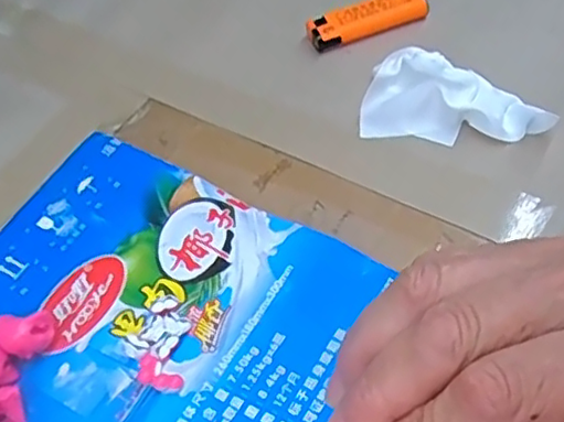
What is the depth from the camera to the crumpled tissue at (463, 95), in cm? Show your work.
Edge pixels: (362, 99), (558, 117)
Actual size across the line of sight ~ 11.8 cm
Apparent size = sqrt((558 - 362)**2 + (117 - 99)**2) = 197 px
Focal length ~ 670 px
Depth = focal length * actual size / apparent size = 670 * 11.8 / 197 = 40.1 cm
